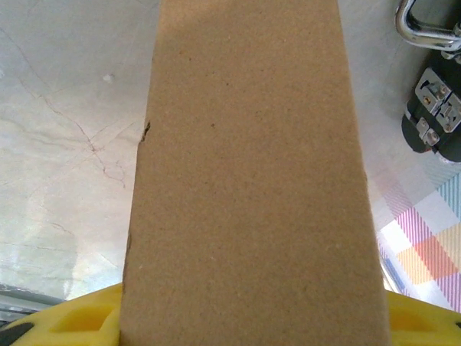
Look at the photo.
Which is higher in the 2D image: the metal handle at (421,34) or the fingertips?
The metal handle at (421,34)

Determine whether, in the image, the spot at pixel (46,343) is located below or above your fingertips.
Below

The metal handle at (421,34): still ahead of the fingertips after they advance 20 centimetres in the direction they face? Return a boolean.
False

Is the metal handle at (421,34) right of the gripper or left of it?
Right

